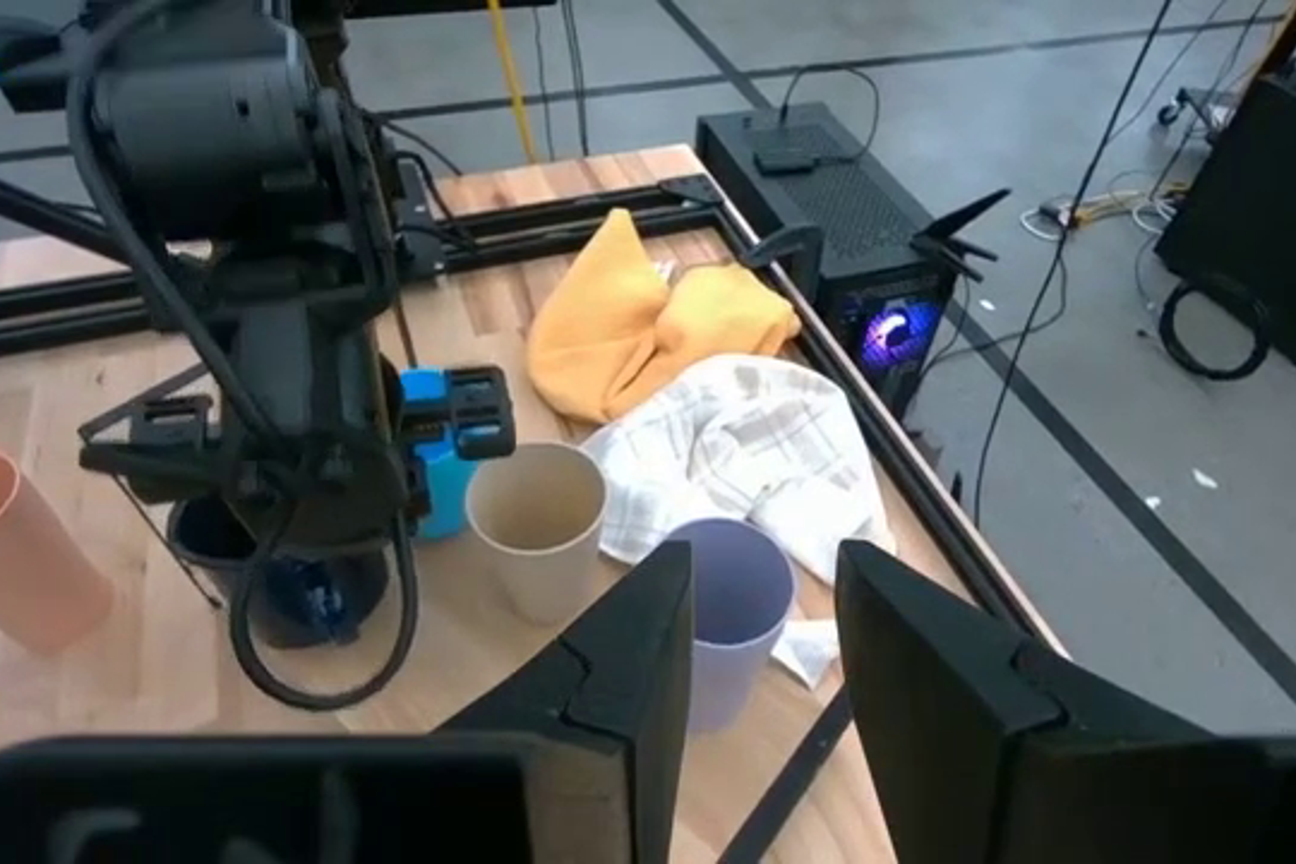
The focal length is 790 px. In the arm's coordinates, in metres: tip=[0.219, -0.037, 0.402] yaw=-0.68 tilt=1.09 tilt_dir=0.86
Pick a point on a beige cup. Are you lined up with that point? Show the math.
Beige cup: at (541, 488)
Going straight down, the gripper lands: below the picture
Gap right in the picture ~ -0.093 m
Gap up in the picture ~ 0.245 m
Picture right, in the arm's axes = (cos(yaw), sin(yaw)) = (cos(-0.68), sin(-0.68)) = (0.778, -0.629)
Picture up, in the arm's axes = (-sin(yaw), cos(yaw)) = (0.629, 0.778)
Move = gap right * picture right + gap up * picture up = -0.093 * (0.778, -0.629) + 0.245 * (0.629, 0.778) = (0.082, 0.249) m
New position = tip + move = (0.219, -0.037) + (0.082, 0.249) = (0.301, 0.212) m
Distance to move = sqrt(0.082**2 + 0.249**2) = 0.262 m
Lined up (within 0.02 m)? 0.262 >= 0.02, so no
